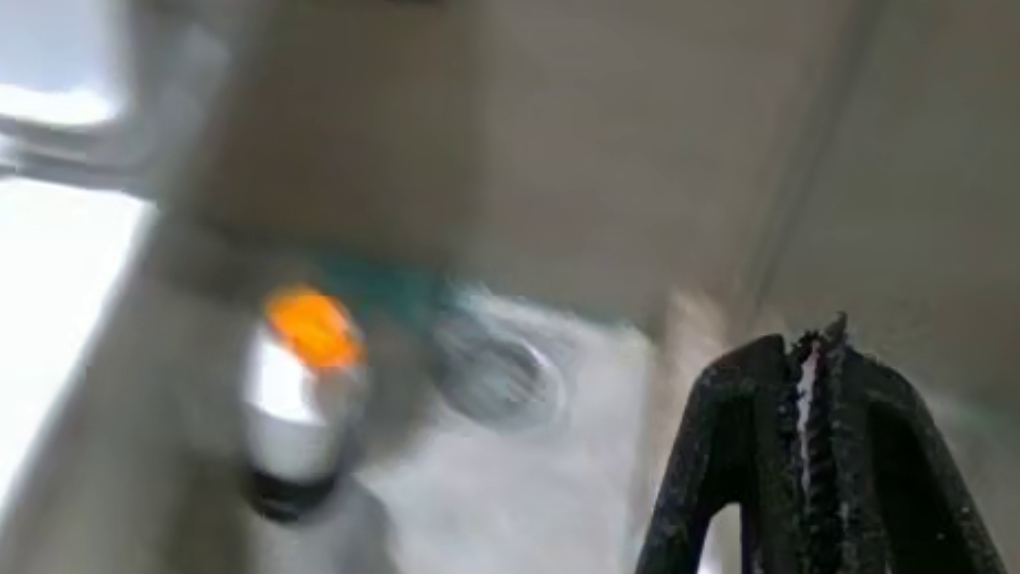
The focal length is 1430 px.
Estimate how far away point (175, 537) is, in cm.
91.1
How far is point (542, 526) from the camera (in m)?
0.976
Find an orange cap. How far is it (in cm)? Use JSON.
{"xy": [312, 325], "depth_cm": 70.3}
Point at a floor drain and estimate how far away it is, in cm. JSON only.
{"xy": [500, 380], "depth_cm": 103.2}
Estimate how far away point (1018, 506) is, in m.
1.048
